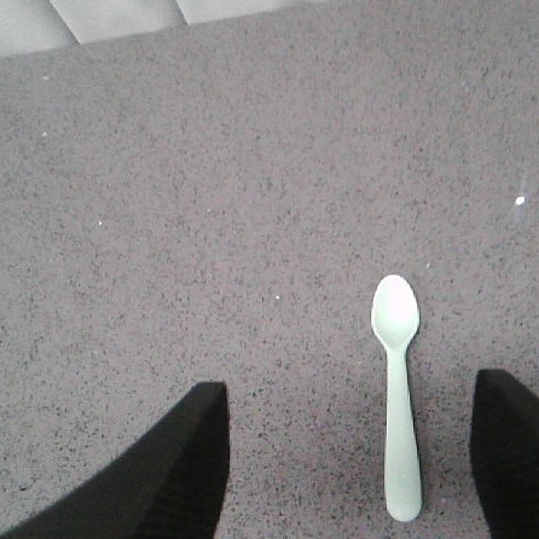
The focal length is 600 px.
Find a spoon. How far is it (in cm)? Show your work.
Location: (394, 307)
Edges: (394, 274), (397, 520)
Apparent span = √((397 - 394)² + (520 - 274)²) = 246 px
Real span ≈ 15.8 cm
Depth = focal length × real span / apparent span = 600 × 15.8 / 246 = 38.5 cm
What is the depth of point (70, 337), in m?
0.470
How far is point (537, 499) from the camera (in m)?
0.089
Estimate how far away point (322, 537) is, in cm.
37.1
